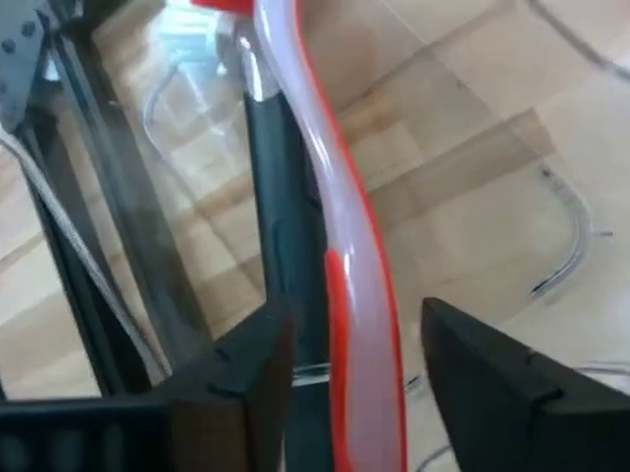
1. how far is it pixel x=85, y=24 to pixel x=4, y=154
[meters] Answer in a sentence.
Pixel x=85, y=24 and pixel x=4, y=154 are 0.120 meters apart.
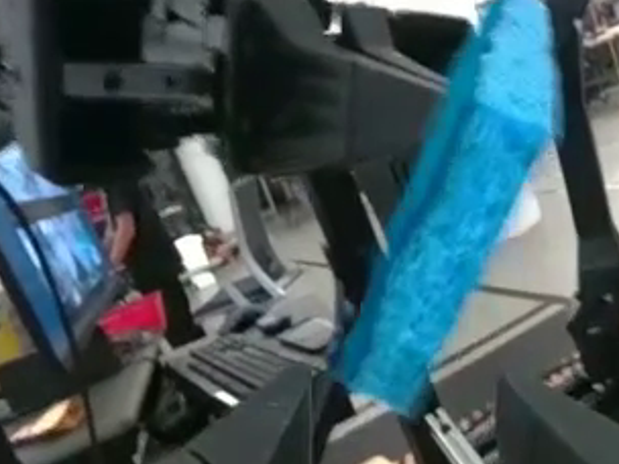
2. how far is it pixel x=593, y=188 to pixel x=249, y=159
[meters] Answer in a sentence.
Pixel x=593, y=188 and pixel x=249, y=159 are 0.502 meters apart.
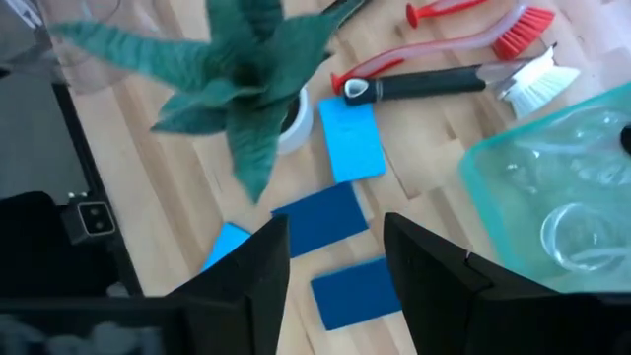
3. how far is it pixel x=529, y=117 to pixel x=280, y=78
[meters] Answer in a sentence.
Pixel x=529, y=117 and pixel x=280, y=78 are 0.317 meters apart.
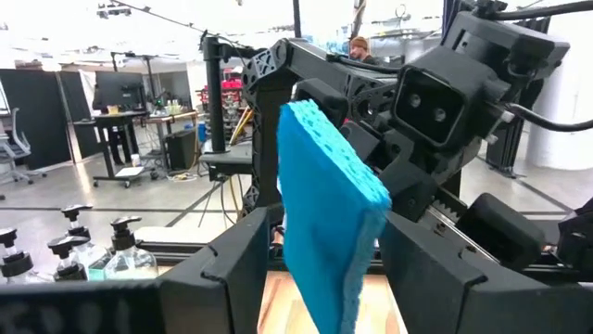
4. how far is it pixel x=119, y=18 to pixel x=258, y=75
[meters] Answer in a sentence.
Pixel x=119, y=18 and pixel x=258, y=75 are 4.615 meters apart.
